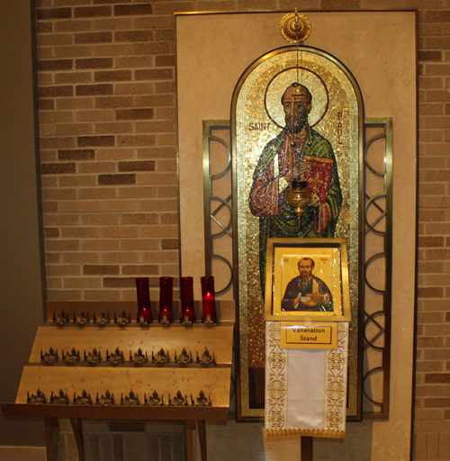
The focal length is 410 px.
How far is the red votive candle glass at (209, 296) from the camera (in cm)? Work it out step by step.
Opposite edges: (207, 276), (209, 322)
Physical size ≈ 21.6 cm
Size in the image = √((209 − 207)² + (322 − 276)²) = 46 px
Distance = focal length × physical size / size in the image = 410 × 21.6 / 46 = 192.5 cm
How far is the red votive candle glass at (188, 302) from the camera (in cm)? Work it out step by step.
Opposite edges: (186, 276), (188, 322)
Physical size ≈ 21.5 cm
Size in the image = √((188 − 186)² + (322 − 276)²) = 46 px
Distance = focal length × physical size / size in the image = 410 × 21.5 / 46 = 191.6 cm
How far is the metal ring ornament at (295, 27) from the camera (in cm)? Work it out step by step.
Opposite edges: (283, 15), (306, 38)
Physical size ≈ 16.0 cm
Size in the image = √((306 − 283)² + (38 − 15)²) = 33 px
Distance = focal length × physical size / size in the image = 410 × 16.0 / 33 = 198.8 cm
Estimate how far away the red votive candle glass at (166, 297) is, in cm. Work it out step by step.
Opposite edges: (166, 276), (165, 322)
Physical size ≈ 21.5 cm
Size in the image = √((166 − 165)² + (322 − 276)²) = 46 px
Distance = focal length × physical size / size in the image = 410 × 21.5 / 46 = 191.6 cm
